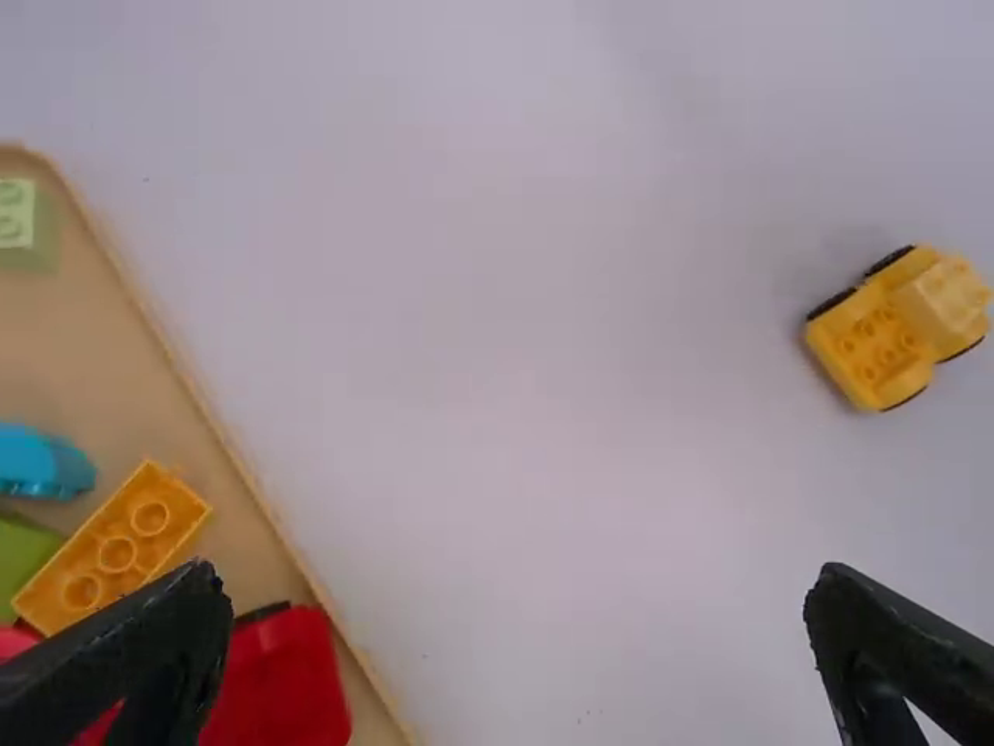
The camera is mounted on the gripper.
> From the tips of the fingers, how far forward along the approach axis is the car in inches? Reply in plain English.
Along where the gripper points, the separation between its tips and the car is 8.3 inches.
> Whether the yellow-orange brick at (112,547) is to the gripper's right.
No
> Relative to the gripper, where exactly is the light green brick at (24,223): left/right, above/below, ahead/behind in inches? Reply in plain English.
The displacement from the fingertips to the light green brick at (24,223) in the end-effector frame is 8.0 inches left, 0.8 inches up and 7.3 inches forward.
